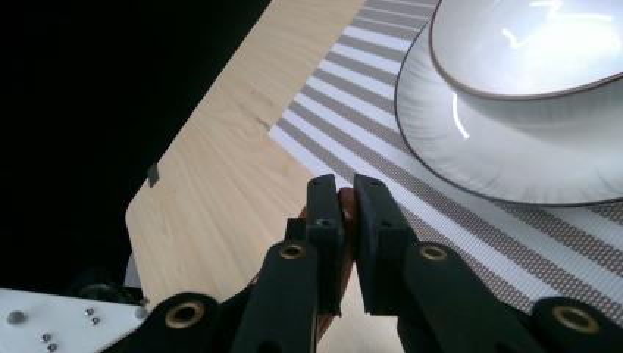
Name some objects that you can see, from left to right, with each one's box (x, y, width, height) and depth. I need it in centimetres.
1. striped placemat: [269, 0, 354, 325], 30.3 cm
2. white plate: [395, 26, 228, 180], 17.8 cm
3. white plate: [431, 0, 192, 99], 18.9 cm

